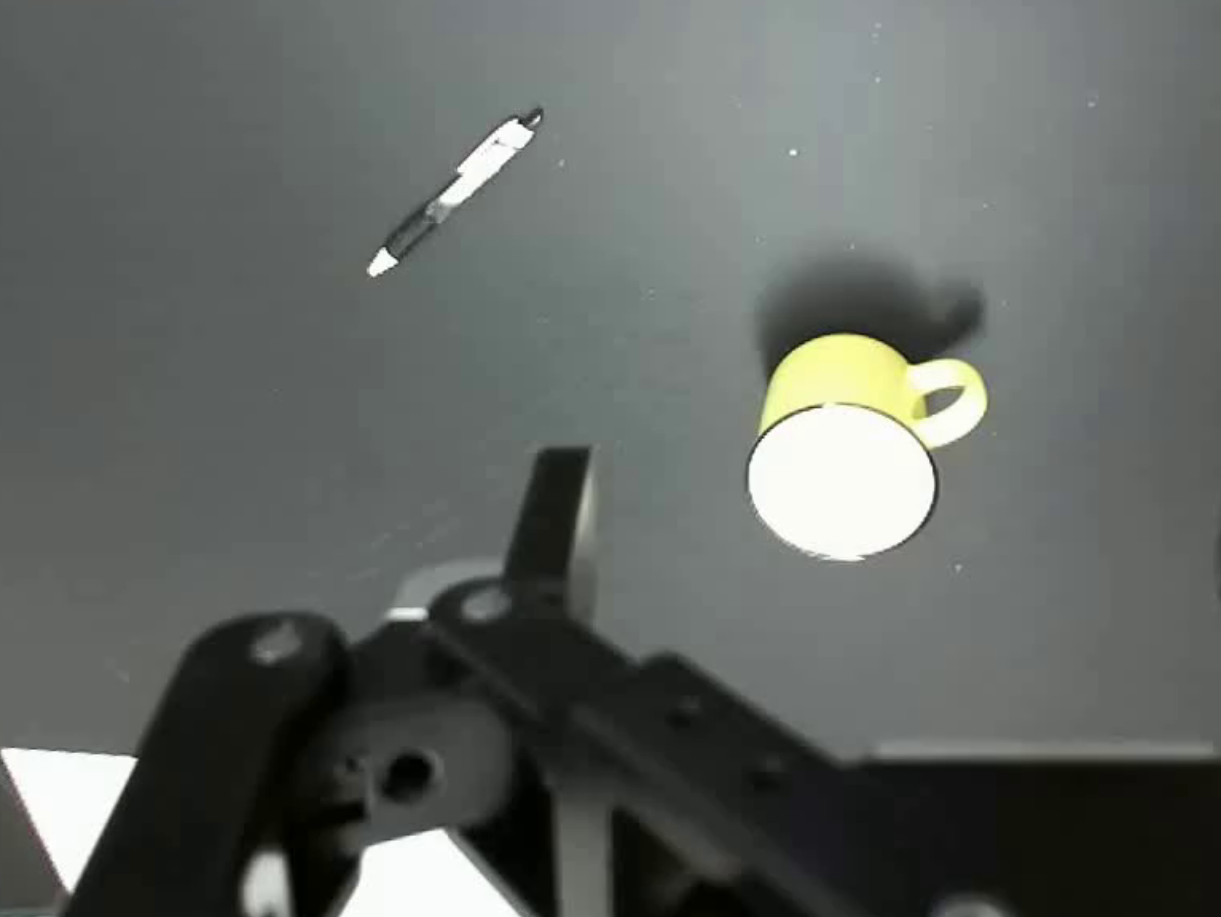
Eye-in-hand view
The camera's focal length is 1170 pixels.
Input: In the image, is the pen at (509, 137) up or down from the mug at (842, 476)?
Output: up
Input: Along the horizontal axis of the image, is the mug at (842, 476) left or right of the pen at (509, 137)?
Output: right
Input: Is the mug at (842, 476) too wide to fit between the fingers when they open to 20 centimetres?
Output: No.
